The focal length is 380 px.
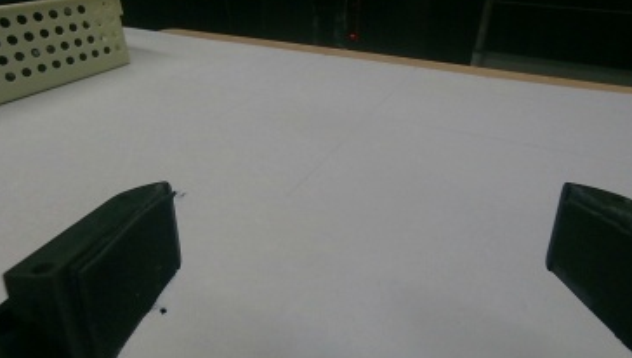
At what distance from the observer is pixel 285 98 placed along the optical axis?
1.214 feet

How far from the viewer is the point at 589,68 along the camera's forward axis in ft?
4.669

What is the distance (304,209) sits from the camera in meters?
0.223

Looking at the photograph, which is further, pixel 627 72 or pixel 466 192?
pixel 627 72

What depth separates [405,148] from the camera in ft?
0.920

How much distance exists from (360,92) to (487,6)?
4.477ft

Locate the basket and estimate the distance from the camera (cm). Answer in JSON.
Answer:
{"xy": [40, 39], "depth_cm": 38.8}

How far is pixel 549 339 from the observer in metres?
0.147

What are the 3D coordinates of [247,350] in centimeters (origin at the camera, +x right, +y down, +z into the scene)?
(-2.7, 6.8, 14.9)

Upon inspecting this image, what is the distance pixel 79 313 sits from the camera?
0.062 metres

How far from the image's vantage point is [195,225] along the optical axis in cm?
21.4

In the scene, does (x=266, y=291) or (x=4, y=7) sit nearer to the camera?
(x=266, y=291)

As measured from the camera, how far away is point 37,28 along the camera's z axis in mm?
384

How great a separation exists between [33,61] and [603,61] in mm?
1755

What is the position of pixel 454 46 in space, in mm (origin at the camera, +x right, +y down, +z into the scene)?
(580, -557, 1561)

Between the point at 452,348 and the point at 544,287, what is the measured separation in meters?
0.059

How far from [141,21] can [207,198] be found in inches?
48.60

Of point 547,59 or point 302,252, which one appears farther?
point 547,59
